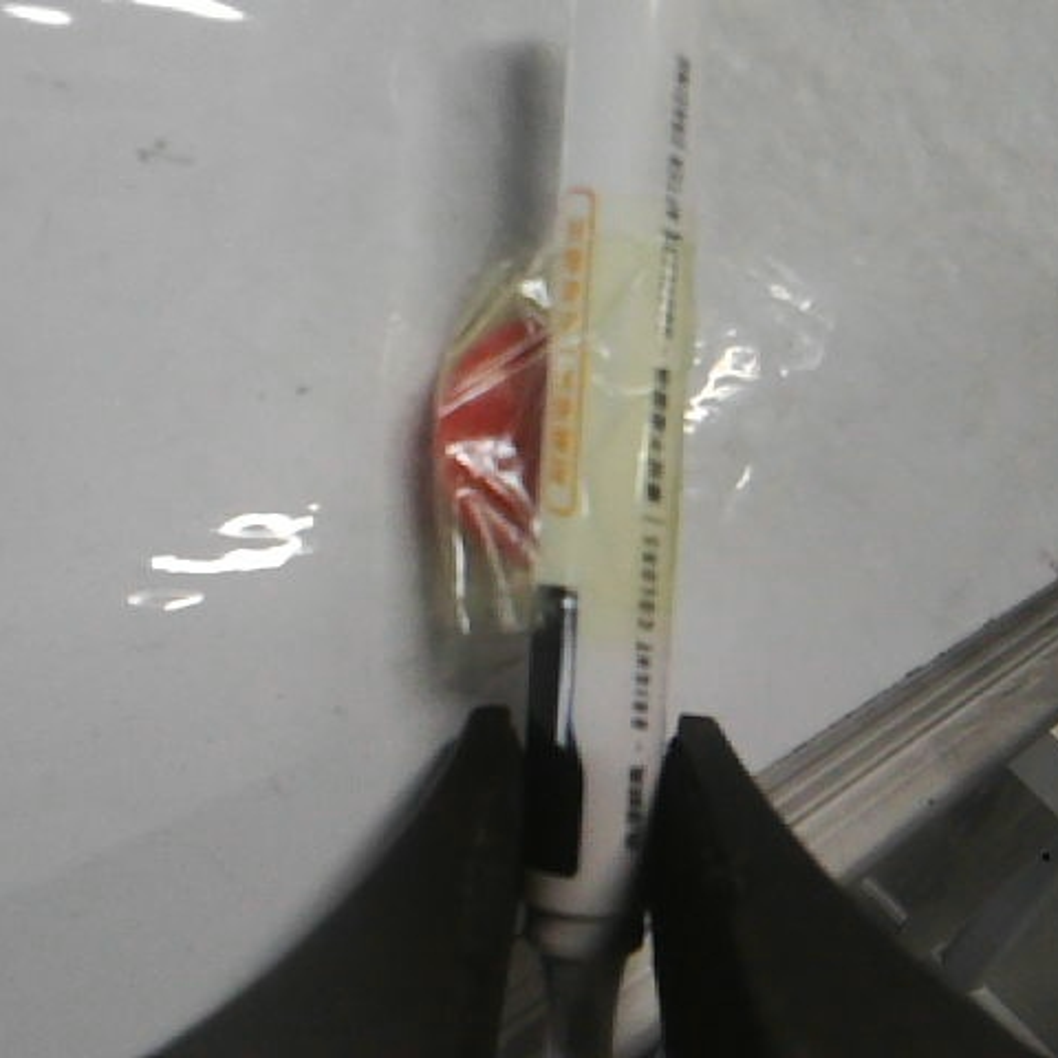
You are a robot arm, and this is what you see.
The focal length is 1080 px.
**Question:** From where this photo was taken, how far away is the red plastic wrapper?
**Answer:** 0.12 m.

